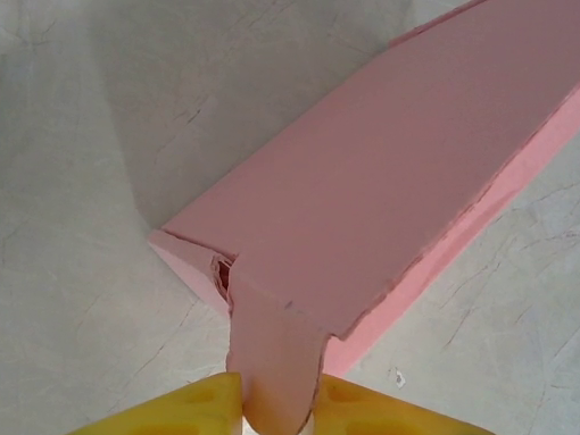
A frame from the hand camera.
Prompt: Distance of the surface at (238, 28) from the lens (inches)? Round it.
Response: 8 inches

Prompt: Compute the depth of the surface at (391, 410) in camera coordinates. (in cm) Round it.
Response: 7 centimetres

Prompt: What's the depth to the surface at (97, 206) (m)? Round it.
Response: 0.18 metres

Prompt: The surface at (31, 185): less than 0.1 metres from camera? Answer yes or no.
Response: no

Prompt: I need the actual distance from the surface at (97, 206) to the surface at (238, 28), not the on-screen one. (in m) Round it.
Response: 0.10 metres

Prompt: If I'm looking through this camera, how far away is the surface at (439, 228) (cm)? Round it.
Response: 7 centimetres

